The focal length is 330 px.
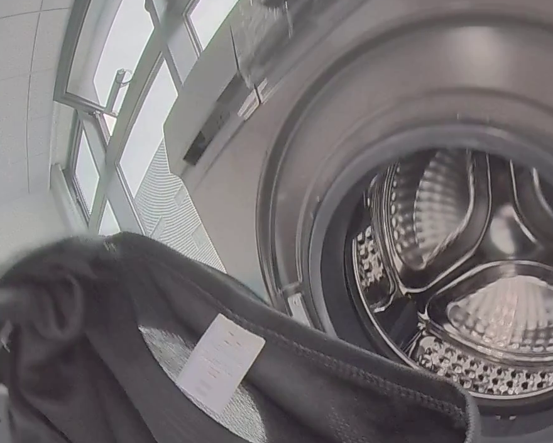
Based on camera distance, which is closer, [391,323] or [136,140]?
[391,323]

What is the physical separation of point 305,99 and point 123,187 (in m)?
2.783

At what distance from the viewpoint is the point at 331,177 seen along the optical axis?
299mm

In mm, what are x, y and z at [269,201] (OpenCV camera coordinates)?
(-8, -21, 368)

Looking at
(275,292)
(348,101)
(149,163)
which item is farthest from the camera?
(149,163)

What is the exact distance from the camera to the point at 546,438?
172 mm

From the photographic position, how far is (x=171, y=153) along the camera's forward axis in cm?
47.9

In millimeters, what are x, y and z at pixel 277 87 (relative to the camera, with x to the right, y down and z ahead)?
(-4, -122, 312)

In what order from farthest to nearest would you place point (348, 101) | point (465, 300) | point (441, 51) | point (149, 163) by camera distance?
point (149, 163) → point (465, 300) → point (348, 101) → point (441, 51)

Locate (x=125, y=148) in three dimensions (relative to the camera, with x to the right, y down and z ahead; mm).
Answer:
(-1133, -575, 2565)

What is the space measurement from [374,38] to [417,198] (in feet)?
1.227

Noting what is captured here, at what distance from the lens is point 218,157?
16.18 inches

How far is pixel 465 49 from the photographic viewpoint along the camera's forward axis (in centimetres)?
18.9

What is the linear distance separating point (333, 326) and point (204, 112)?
0.923 feet

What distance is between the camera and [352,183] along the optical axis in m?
0.280

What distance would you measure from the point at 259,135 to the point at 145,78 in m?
2.052

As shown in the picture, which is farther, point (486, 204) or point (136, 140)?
point (136, 140)

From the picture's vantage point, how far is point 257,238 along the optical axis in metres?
0.396

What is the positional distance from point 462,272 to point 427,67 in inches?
15.89

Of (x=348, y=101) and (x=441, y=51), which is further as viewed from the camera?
(x=348, y=101)

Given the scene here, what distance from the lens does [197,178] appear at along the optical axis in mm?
460

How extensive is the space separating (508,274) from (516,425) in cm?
28.2

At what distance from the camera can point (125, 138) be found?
8.194ft
